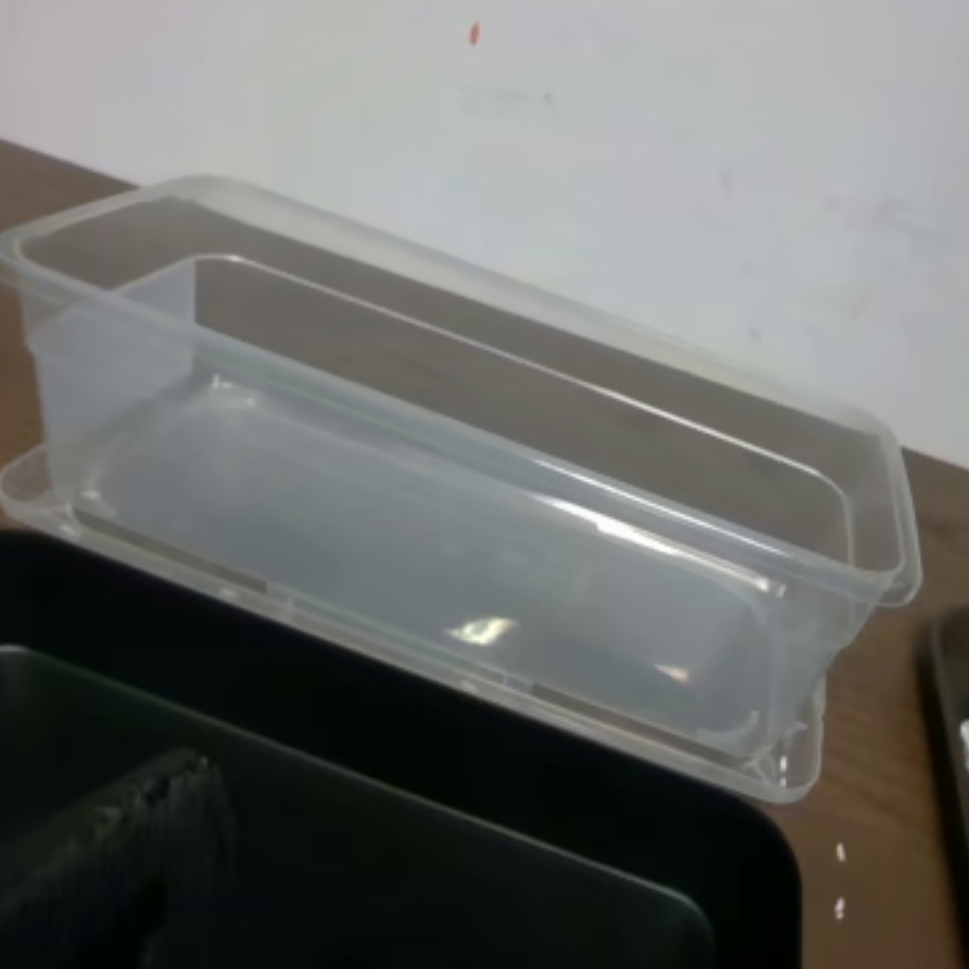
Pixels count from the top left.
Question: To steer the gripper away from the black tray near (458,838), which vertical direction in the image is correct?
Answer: Up.

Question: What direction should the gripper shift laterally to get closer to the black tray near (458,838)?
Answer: Left.

